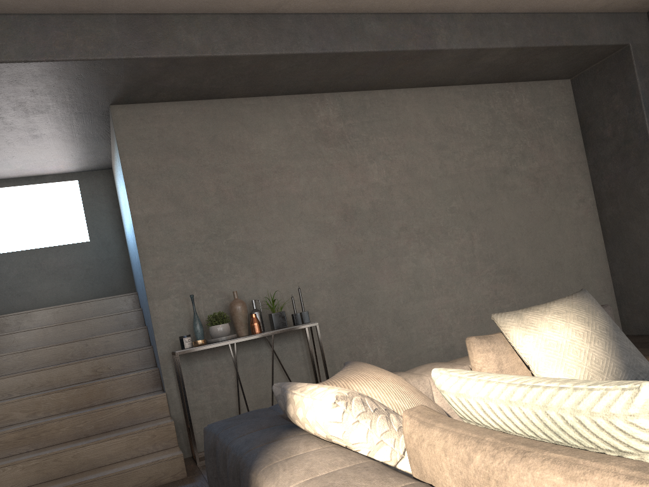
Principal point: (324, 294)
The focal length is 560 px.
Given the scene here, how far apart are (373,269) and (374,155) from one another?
1033 millimetres

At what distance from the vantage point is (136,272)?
198 inches

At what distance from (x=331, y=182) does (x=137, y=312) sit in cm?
218

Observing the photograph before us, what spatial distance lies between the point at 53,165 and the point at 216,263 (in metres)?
2.20

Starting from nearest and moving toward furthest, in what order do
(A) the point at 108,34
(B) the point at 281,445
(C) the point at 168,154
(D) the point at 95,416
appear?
(B) the point at 281,445 → (A) the point at 108,34 → (D) the point at 95,416 → (C) the point at 168,154

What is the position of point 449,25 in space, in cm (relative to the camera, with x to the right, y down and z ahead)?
(101, -218, 452)

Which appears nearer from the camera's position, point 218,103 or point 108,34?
point 108,34

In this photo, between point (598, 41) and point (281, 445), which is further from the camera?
point (598, 41)

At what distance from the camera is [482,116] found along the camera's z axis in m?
5.47

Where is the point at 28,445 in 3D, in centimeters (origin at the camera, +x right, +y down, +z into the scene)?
(-206, 104, 388)

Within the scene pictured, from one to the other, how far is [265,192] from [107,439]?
2246mm

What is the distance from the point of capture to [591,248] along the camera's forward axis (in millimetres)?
5811

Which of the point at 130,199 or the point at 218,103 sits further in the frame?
the point at 218,103

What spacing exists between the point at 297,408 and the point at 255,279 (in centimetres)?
304

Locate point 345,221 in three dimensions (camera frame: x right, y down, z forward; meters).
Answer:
(0.19, -0.64, 4.88)

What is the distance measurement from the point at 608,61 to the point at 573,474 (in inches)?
231

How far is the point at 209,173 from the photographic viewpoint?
4502 millimetres

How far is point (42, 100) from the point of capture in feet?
13.1

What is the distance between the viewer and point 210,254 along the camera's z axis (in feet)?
14.6

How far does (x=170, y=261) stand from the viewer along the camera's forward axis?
434 centimetres

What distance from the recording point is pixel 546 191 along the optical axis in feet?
18.6

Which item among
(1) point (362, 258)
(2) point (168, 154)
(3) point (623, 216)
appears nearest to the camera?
(2) point (168, 154)

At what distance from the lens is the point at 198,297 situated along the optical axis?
439 cm
